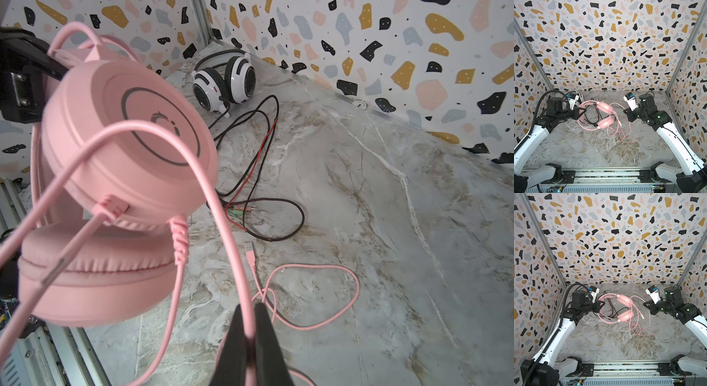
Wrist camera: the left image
Depth reading at point x=61, y=297 in inches?
Answer:
4.7 inches
Please tell me the depth of point x=183, y=112 as seen from the camera. (in inches)
Answer:
6.2 inches
Depth order question: does point x=473, y=139 come after point x=506, y=284 going away from the camera? (Y/N)
Answer:
Y
What's the distance between point x=44, y=44 and point x=473, y=139 in inches?
Answer:
27.3 inches
Please estimate how far point x=506, y=284 lies from point x=230, y=333. (in inches)
Answer:
18.7 inches
Checking: how far is point x=230, y=333 from my camera right now in inches?
Answer:
3.0 inches
